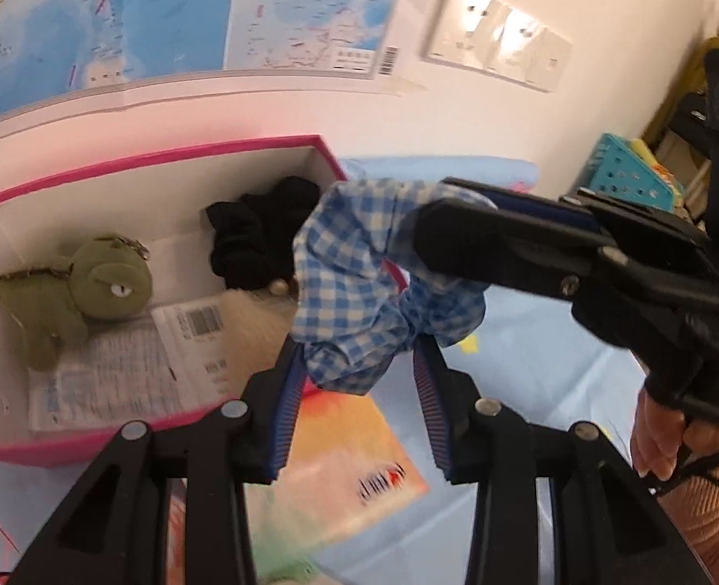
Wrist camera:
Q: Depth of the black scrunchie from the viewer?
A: 24.1 centimetres.
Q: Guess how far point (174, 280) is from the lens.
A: 24.4 centimetres.
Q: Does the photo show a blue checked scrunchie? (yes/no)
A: Yes.
